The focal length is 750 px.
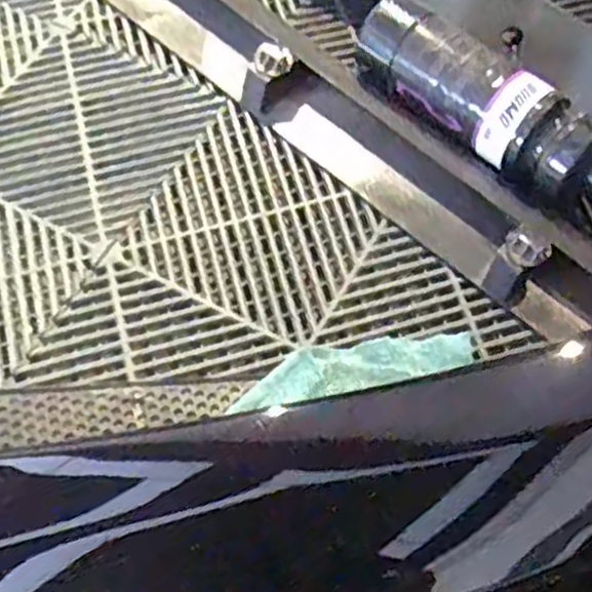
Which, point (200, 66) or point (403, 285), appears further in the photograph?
point (200, 66)

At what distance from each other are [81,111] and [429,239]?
13.68 inches

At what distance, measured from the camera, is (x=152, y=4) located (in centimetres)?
79.4

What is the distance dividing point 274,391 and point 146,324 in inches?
5.38

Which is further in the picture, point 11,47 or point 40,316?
point 11,47

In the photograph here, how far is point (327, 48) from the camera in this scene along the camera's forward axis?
2.347 feet

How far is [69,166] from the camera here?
0.708 meters

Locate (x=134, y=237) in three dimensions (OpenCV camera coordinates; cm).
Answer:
(-13.6, -4.9, 66.6)

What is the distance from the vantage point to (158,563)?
0.420 m

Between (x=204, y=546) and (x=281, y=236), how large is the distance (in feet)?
0.993

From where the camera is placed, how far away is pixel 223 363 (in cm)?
61.5

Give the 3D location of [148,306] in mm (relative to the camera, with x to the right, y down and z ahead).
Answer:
(-121, 9, 640)

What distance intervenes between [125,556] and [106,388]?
0.666 feet

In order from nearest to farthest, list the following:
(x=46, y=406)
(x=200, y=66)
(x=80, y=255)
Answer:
(x=46, y=406) < (x=80, y=255) < (x=200, y=66)

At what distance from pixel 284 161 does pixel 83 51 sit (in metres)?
0.236

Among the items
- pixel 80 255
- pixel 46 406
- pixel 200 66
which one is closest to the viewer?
pixel 46 406

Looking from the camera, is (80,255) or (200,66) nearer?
(80,255)

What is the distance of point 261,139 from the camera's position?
70.7 centimetres

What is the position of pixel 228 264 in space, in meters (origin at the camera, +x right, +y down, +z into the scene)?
(-0.056, -0.026, 0.652)

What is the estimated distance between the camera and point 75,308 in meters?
0.640

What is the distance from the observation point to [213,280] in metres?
0.647

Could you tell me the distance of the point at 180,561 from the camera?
42.5 centimetres

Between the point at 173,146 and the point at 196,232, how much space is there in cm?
9.6
